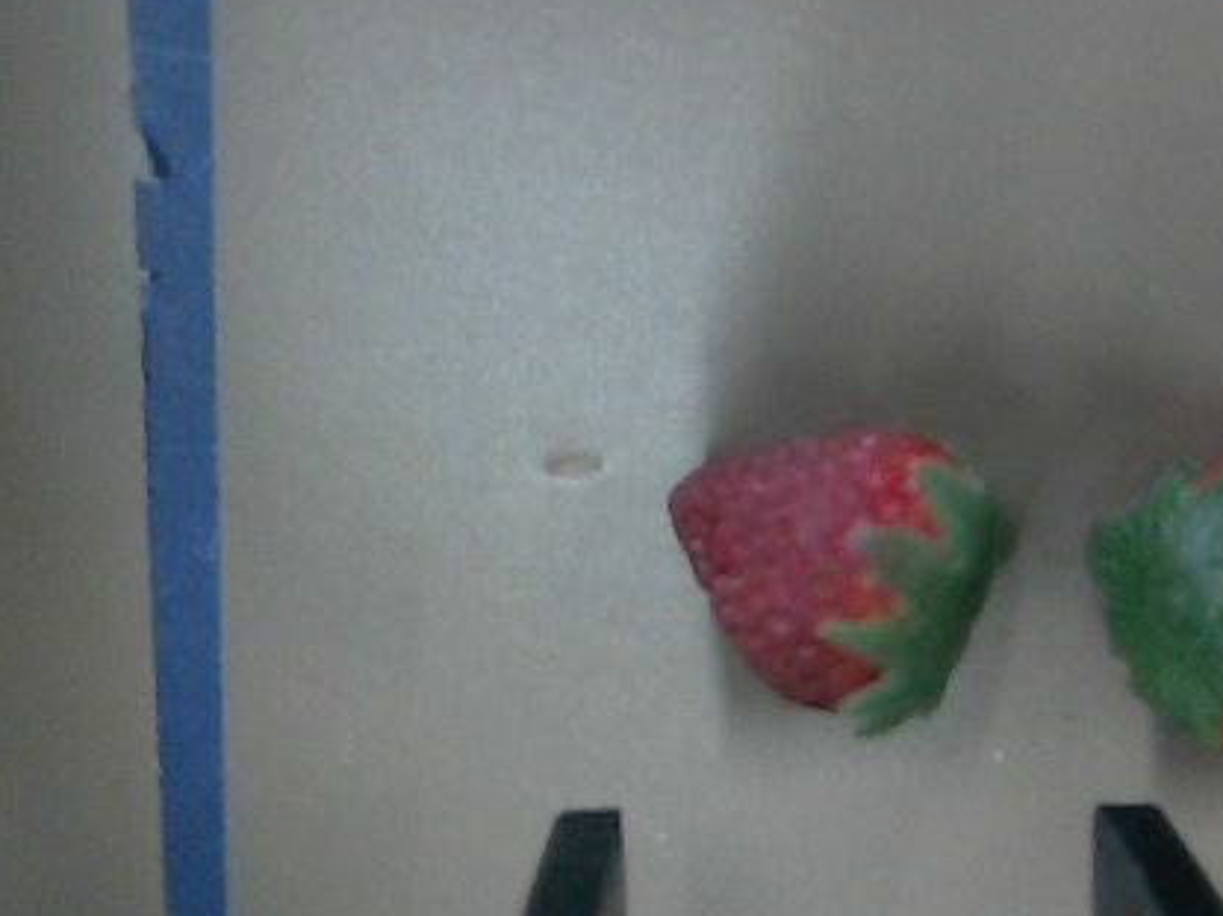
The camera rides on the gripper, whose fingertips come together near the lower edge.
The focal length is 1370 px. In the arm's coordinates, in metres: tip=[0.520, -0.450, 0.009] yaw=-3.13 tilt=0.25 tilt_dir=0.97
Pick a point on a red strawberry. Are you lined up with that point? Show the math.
Red strawberry: at (844, 549)
Where the gripper would land: (866, 806)
Error right in the image ≈ 0.000 m
Error up in the image ≈ 0.049 m
Image right, in the arm's axes = (cos(yaw), sin(yaw)) = (cos(-3.13), sin(-3.13)) = (-1.000, -0.012)
Image up, in the arm's axes = (-sin(yaw), cos(yaw)) = (0.012, -1.000)
Move = error right × image right + error up × image up = 0.000 × (-1.000, -0.012) + 0.049 × (0.012, -1.000) = (0.001, -0.049) m
Target = tip + move = (0.520, -0.450) + (0.001, -0.049) = (0.521, -0.499) m
Distance to move = √(0.001² + (-0.049)²) = 0.049 m
Lined up (within 0.02 m)? 0.049 ≥ 0.02, so no
